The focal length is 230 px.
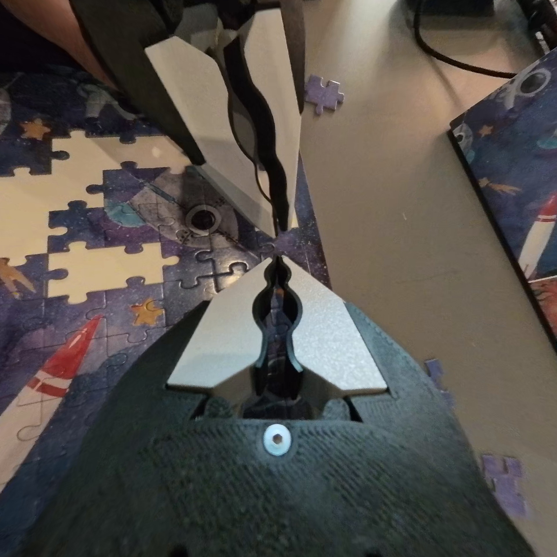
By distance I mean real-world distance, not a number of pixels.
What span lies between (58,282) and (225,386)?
0.446 feet

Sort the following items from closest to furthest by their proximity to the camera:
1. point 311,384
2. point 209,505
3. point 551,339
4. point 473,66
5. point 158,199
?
point 209,505 → point 311,384 → point 158,199 → point 551,339 → point 473,66

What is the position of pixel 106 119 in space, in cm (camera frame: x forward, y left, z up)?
(16.4, 12.1, 11.2)

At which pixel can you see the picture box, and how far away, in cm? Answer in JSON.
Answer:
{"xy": [512, 150], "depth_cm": 18.0}

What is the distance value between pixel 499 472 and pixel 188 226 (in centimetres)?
25.5

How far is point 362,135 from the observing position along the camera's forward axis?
197 mm

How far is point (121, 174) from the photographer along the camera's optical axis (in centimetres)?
15.7

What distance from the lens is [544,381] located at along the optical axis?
0.168 m

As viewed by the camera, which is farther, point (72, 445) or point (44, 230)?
point (44, 230)

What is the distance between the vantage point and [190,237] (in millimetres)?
154

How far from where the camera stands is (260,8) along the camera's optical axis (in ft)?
0.325

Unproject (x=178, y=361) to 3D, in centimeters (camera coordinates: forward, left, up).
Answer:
(7.1, 3.0, -2.5)

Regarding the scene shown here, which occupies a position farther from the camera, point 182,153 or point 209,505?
point 182,153

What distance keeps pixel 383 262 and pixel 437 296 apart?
0.047m

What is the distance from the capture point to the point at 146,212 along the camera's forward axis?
15.3cm

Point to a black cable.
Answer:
[437,57]

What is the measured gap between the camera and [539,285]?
0.176 meters

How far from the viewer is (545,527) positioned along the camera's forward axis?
0.144 m

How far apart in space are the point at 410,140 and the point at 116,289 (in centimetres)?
25.5
